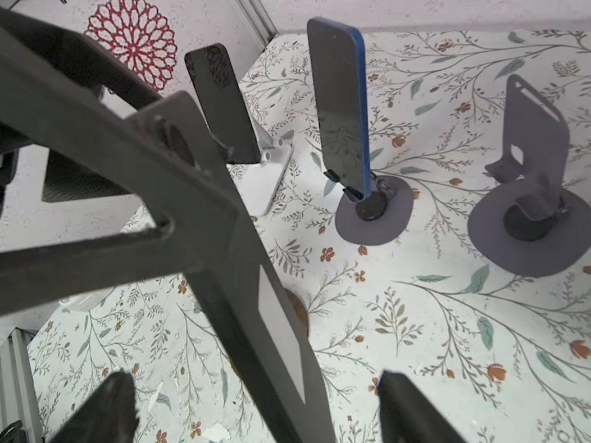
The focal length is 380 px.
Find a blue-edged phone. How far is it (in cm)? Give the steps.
Pixel: (337, 49)
Edges: (333, 21), (355, 199)
Size in the image = sqrt((355 - 333)^2 + (199 - 21)^2) = 179 px
True size: about 15.0 cm
Distance from the camera = focal length * true size / size in the image = 380 * 15.0 / 179 = 31.8 cm
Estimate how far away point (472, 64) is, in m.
0.446
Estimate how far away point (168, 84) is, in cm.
74.9
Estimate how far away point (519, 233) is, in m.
0.310
